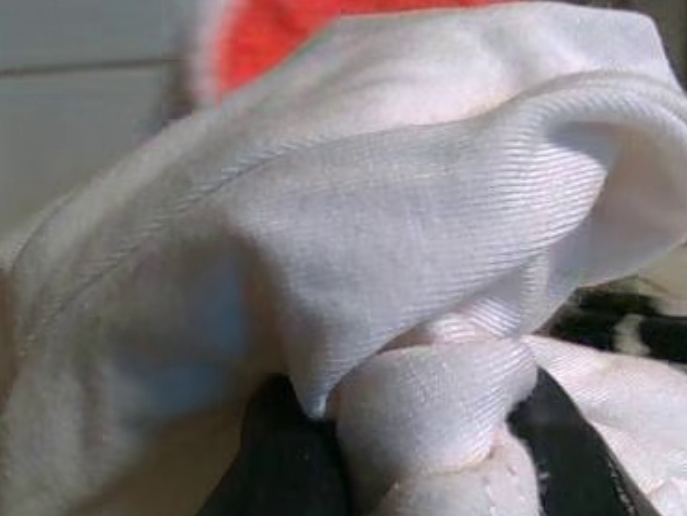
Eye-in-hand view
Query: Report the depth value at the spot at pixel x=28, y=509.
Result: 3.9 in
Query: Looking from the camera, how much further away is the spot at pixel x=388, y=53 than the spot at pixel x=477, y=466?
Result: 1.3 in
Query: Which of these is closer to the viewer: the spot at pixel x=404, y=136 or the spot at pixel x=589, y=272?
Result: the spot at pixel x=404, y=136
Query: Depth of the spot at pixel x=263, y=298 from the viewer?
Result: 2.9 in
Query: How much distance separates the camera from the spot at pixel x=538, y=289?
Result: 3.0 in
